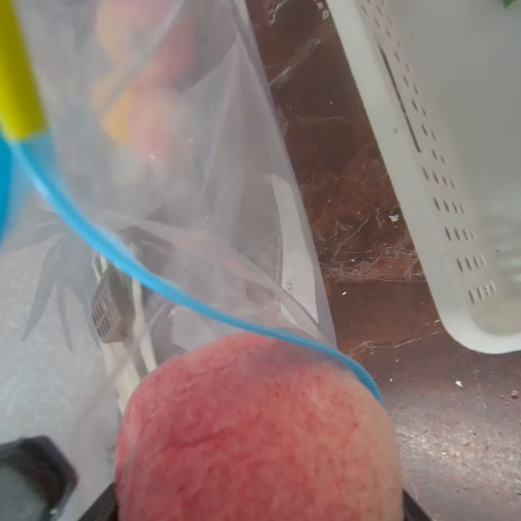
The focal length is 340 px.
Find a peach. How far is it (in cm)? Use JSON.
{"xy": [260, 481], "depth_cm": 6.3}
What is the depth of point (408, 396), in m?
0.25
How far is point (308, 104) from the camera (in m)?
0.28
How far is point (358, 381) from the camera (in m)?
0.08
